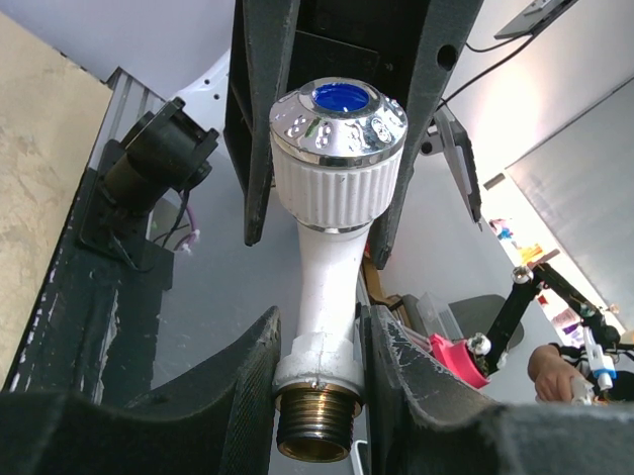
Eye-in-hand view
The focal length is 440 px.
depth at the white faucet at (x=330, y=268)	13.2 centimetres
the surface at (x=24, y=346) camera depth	37.7 centimetres
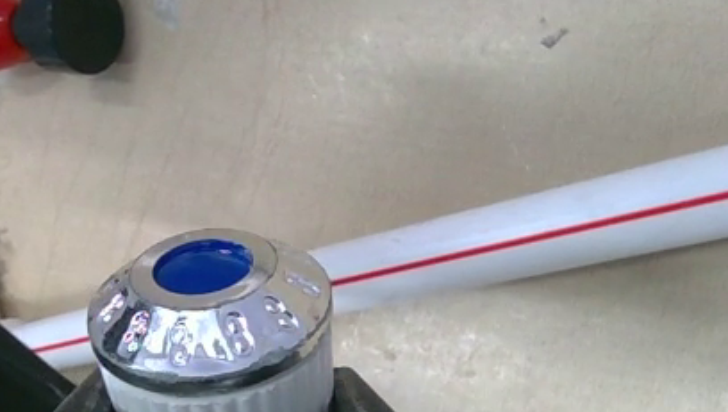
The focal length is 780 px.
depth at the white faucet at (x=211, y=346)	10.5 centimetres
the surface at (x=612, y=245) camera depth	23.6 centimetres
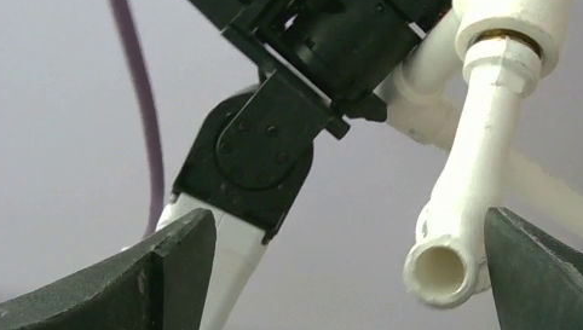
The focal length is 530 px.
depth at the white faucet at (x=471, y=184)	15.7 centimetres
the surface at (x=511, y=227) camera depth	12.4 centimetres
